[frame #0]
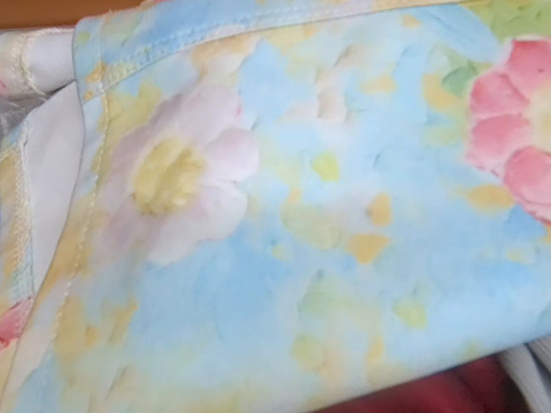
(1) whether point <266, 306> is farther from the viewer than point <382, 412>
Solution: nope
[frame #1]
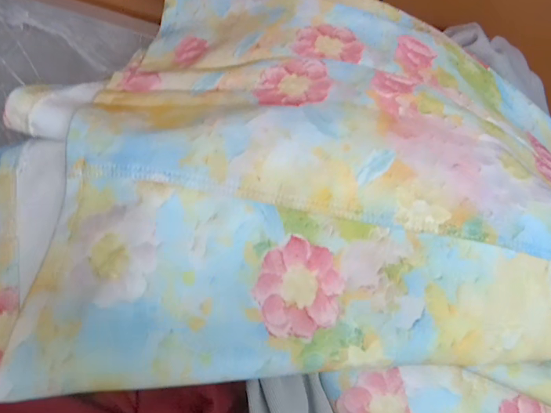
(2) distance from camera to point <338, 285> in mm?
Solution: ~270 millimeters
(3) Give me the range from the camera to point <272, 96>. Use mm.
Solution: ~324 millimeters
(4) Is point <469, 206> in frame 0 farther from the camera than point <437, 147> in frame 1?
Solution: nope
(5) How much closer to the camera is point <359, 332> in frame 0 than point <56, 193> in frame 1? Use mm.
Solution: 174 millimeters
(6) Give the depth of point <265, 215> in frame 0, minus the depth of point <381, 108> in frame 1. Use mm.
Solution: -196 millimeters
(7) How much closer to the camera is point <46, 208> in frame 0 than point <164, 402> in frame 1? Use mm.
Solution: 96 millimeters
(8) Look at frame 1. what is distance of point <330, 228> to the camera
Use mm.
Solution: ~279 millimeters
